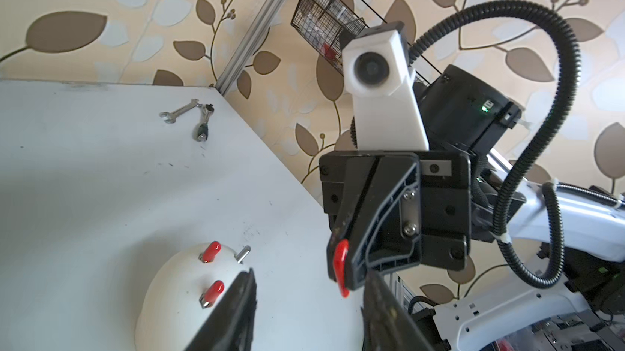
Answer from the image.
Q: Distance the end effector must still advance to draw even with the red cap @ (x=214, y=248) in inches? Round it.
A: 5
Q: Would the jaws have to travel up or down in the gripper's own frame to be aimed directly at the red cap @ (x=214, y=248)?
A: down
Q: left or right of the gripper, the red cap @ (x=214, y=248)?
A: left
